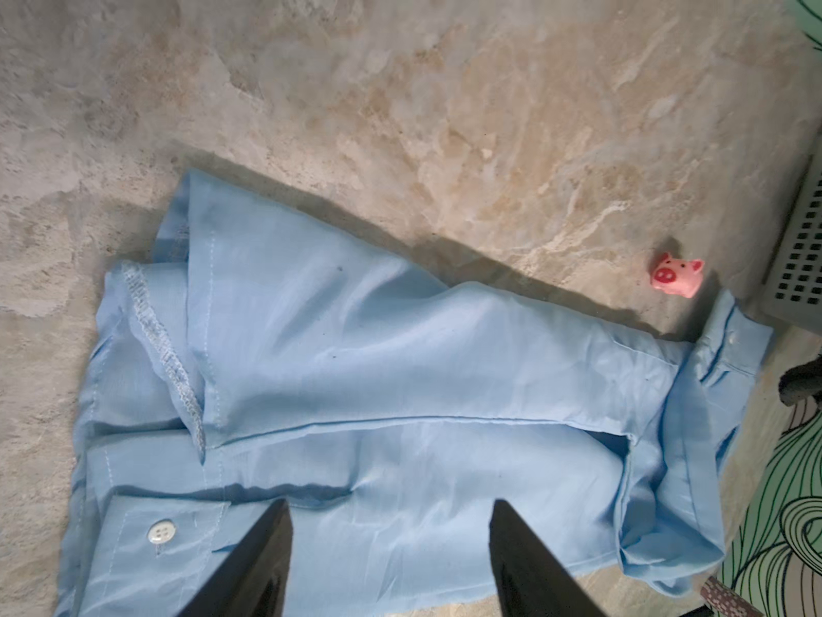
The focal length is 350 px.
Question: fingertips to the small pink pig toy, forward component along the gripper's pointing direction only?
Answer: around 8.3 inches

Question: fingertips to the blue cloth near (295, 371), forward component along the gripper's pointing direction only?
Answer: around 3.7 inches

Question: Do I correct left or right to get aligned with the small pink pig toy?
Answer: right

Question: Determine the left-right offset of the blue cloth from the fingertips.
Answer: left by 1.9 inches

